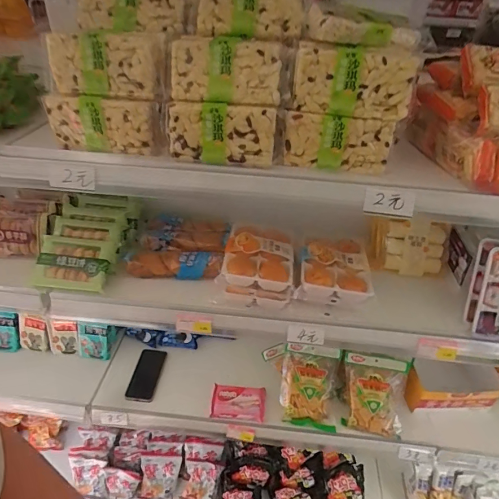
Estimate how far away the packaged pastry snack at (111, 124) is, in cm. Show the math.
Opposite edges: (48, 121), (163, 129)
True size across the line of sight ≈ 17.3 cm
Size in the image = √((163 − 48)² + (129 − 121)²) = 115 px
Focal length ≈ 380 px
Depth = focal length × true size ÷ size in the image = 380 × 17.3 ÷ 115 = 57.2 cm
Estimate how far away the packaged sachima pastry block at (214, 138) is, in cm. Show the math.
Opposite edges: (166, 130), (275, 138)
True size across the line of sight ≈ 16.0 cm
Size in the image = √((275 − 166)² + (138 − 130)²) = 109 px
Depth = focal length × true size ÷ size in the image = 380 × 16.0 ÷ 109 = 55.8 cm
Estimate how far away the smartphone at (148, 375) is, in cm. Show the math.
Opposite edges: (154, 349), (137, 401)
True size across the line of sight ≈ 15.1 cm
Size in the image = √((154 − 137)² + (401 − 349)²) = 55 px
Depth = focal length × true size ÷ size in the image = 380 × 15.1 ÷ 55 = 104.3 cm
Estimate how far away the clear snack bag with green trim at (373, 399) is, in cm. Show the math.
Opposite edges: (377, 356), (377, 435)
True size across the line of sight ≈ 20.2 cm
Size in the image = 435 − 356 = 79 px
Depth = focal length × true size ÷ size in the image = 380 × 20.2 ÷ 79 = 97.2 cm
